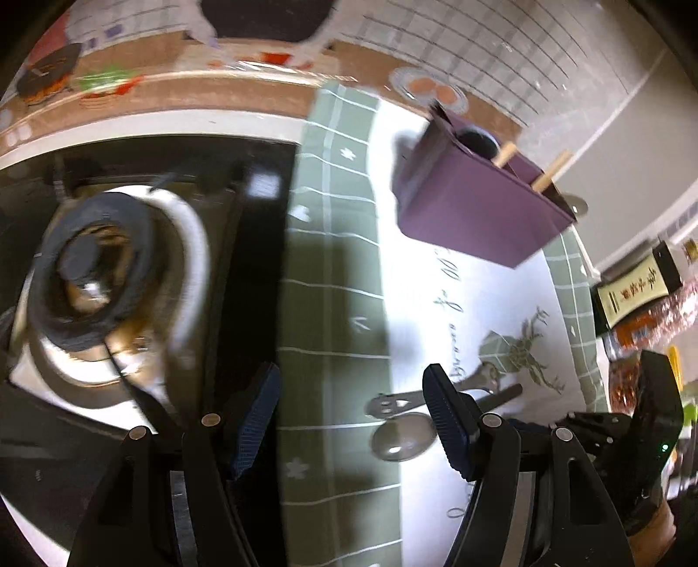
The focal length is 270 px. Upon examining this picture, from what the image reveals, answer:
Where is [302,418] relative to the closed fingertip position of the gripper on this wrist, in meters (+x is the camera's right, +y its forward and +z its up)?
(-0.028, 0.015, -0.039)

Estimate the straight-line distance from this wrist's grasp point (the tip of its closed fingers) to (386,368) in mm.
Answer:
62

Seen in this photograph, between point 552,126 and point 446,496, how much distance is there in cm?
51.6

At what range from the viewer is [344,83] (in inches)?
10.12

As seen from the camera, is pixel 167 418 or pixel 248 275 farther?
pixel 248 275

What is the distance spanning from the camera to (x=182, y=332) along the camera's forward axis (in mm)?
139

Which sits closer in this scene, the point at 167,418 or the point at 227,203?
the point at 167,418

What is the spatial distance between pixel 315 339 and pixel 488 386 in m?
0.159

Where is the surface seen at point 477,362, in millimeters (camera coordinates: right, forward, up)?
(113, 214, -60)

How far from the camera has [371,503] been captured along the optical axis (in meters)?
0.136

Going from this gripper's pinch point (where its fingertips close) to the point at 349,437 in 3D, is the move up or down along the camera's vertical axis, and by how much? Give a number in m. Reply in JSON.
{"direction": "down", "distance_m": 0.055}

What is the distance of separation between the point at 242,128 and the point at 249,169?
0.281 ft

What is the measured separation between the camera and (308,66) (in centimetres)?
23.2

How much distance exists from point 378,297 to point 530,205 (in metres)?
0.166

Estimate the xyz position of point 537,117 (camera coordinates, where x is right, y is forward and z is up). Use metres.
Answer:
(0.291, 0.270, 0.276)

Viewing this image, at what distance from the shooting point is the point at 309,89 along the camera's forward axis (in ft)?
0.833

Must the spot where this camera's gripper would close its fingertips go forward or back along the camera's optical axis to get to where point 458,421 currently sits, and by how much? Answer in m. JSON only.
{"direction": "back", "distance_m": 0.056}

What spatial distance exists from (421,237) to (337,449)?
0.196 m

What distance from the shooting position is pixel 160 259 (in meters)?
0.147

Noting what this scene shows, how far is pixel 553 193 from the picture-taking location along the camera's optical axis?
0.235 m

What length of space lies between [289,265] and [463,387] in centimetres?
16.8

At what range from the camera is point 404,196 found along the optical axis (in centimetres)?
24.0

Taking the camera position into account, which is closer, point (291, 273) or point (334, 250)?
point (291, 273)

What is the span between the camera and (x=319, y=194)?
228 millimetres

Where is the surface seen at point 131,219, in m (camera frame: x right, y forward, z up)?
(-0.145, 0.129, 0.050)

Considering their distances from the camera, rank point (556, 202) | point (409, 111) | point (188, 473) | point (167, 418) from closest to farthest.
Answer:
1. point (188, 473)
2. point (167, 418)
3. point (556, 202)
4. point (409, 111)

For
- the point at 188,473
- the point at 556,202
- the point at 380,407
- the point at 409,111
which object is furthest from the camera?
the point at 409,111
